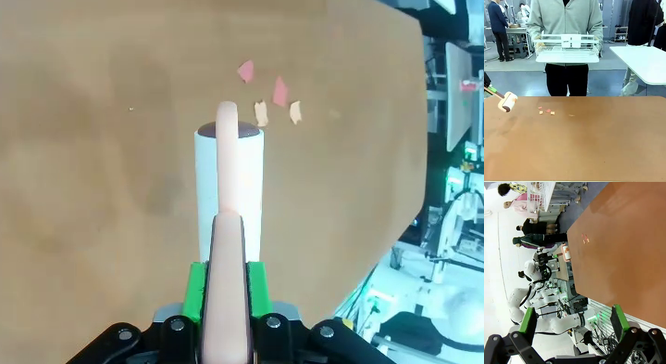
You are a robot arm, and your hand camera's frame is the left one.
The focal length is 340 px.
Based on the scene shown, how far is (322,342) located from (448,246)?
7.735ft

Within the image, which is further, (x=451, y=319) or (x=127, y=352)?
(x=451, y=319)

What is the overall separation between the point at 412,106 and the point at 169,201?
75.0cm

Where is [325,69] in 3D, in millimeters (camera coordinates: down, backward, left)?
(-164, -466, -125)

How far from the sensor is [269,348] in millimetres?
89

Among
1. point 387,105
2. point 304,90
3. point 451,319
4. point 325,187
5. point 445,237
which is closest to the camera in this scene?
point 304,90

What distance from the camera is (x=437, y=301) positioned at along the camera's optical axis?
83.6 centimetres

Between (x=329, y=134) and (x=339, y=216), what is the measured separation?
14.3 cm

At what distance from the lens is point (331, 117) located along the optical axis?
490 mm

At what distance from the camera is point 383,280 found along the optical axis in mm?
946

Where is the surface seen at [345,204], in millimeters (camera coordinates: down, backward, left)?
(38, -559, -179)

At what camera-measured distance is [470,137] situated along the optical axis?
95.04 inches

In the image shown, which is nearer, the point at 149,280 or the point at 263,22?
the point at 149,280

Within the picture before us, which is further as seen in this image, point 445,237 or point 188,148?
point 445,237

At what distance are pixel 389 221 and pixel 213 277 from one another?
72.6 centimetres

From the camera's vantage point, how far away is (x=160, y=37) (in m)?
0.27

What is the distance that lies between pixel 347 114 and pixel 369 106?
9.7 centimetres

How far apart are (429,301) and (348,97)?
0.70 m

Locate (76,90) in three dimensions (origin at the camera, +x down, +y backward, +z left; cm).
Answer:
(-7.1, -22.9, 12.5)

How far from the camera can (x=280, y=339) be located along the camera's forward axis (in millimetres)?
93

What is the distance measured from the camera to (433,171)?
1749mm

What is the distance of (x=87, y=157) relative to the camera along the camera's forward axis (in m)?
0.24

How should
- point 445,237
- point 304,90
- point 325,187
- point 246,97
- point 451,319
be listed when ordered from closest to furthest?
point 246,97 → point 304,90 → point 325,187 → point 451,319 → point 445,237
